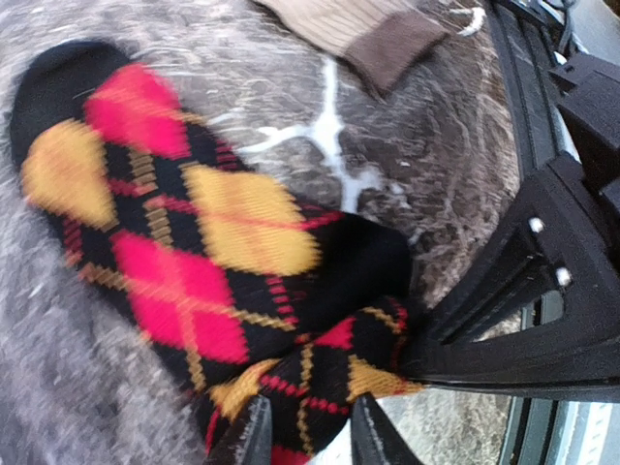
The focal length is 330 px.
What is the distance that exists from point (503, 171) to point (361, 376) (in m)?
0.132

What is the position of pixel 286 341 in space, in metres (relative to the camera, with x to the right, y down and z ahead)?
(-0.005, 0.037, 0.109)

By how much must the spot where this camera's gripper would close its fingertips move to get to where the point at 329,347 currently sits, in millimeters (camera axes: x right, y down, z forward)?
(6, -18, 7)

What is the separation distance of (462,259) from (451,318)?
0.160ft

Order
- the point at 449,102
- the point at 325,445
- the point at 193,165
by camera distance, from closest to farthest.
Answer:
the point at 325,445
the point at 193,165
the point at 449,102

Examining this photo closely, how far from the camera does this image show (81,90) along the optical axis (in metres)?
0.112

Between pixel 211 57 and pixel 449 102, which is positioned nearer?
pixel 211 57

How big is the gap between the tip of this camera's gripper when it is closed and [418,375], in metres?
0.037

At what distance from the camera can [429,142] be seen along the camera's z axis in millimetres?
145

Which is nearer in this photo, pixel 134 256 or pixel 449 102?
pixel 134 256

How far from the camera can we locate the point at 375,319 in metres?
0.105

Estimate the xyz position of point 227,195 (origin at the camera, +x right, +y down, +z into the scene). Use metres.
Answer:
(-0.027, -0.014, 0.117)

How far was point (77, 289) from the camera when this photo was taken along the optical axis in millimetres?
102

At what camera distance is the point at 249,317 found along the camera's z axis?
0.359ft

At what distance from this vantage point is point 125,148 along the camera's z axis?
113mm

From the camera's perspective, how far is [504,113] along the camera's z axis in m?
0.163

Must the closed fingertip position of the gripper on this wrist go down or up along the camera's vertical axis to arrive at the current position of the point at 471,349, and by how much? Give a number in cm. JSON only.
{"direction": "up", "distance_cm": 2.1}

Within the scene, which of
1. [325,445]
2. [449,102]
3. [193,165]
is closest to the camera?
[325,445]

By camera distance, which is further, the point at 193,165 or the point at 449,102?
the point at 449,102

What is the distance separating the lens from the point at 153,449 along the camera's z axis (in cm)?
9.6

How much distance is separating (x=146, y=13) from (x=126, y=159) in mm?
84

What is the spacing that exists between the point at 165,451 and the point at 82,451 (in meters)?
0.035

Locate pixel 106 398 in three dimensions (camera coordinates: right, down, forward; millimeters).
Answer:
(-71, 60, 96)

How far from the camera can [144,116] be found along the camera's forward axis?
0.383ft

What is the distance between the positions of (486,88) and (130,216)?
19.8 centimetres

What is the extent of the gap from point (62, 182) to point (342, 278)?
113mm

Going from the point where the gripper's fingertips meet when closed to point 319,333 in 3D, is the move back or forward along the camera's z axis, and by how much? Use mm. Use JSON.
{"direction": "forward", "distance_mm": 19}
